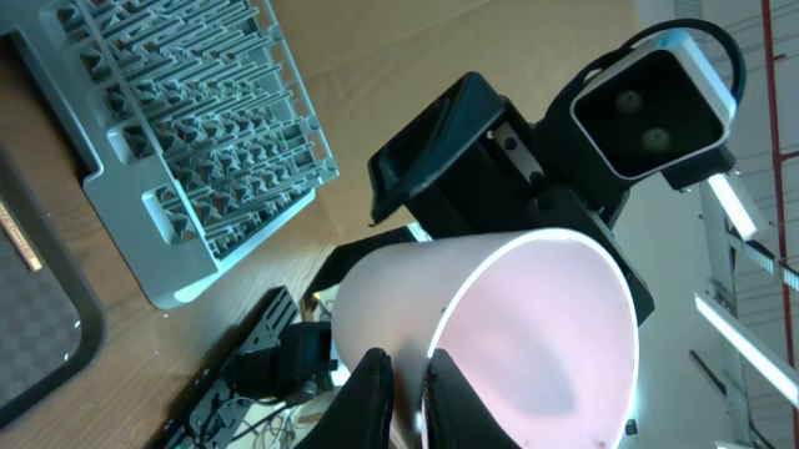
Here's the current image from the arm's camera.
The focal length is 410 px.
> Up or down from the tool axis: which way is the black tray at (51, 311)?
Down.
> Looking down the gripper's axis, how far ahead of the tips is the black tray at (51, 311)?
About 22.2 centimeters.
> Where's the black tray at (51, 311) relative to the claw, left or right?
Left.
